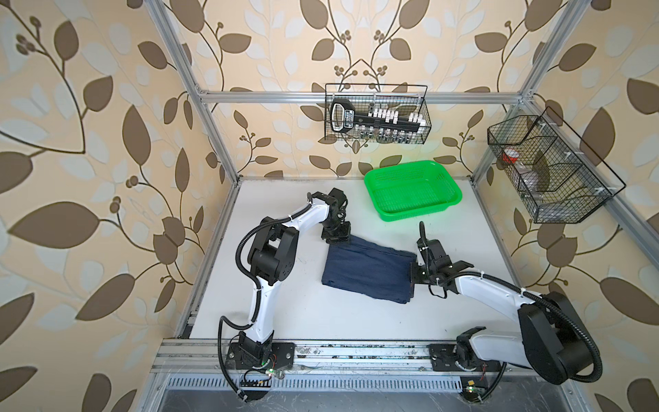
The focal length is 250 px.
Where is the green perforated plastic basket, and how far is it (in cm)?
(399, 191), 117.4 cm
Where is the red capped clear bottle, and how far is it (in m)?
(510, 156), 0.823 m
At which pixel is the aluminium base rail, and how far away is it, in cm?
(187, 365), 74.1 cm
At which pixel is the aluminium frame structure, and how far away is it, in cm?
(623, 210), 58.7 cm
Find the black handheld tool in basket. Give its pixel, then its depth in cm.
(343, 118), 86.7 cm
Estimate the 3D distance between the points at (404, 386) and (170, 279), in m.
0.786
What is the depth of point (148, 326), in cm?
72.2
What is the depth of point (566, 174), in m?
0.729
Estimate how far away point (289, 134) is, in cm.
107.1
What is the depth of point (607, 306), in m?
0.654
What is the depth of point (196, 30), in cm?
78.8
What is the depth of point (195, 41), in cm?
80.8
